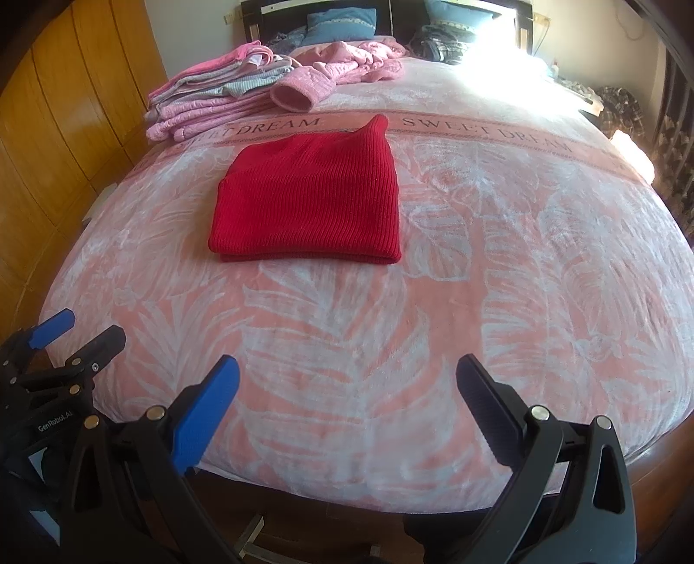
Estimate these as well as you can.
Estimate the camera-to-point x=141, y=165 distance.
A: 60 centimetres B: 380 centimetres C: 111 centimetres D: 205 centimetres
A
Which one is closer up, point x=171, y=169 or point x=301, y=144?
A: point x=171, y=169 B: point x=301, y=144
B
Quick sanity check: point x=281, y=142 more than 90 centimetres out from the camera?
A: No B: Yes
A
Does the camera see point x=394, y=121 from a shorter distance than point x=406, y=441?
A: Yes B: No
B
